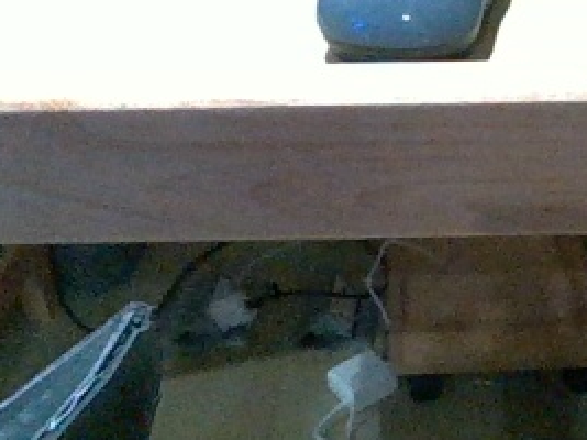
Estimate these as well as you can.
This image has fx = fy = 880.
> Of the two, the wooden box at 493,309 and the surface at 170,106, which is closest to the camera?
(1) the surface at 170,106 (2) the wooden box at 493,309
1
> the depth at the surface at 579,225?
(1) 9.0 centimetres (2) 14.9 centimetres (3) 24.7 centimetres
3
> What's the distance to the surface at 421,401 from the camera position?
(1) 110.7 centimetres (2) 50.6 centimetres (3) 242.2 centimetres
1
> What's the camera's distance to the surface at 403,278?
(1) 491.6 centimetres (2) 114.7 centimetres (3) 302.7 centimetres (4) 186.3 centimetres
2
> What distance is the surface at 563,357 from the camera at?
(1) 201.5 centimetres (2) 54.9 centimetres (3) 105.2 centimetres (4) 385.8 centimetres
3
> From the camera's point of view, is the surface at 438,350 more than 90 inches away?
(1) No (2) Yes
1
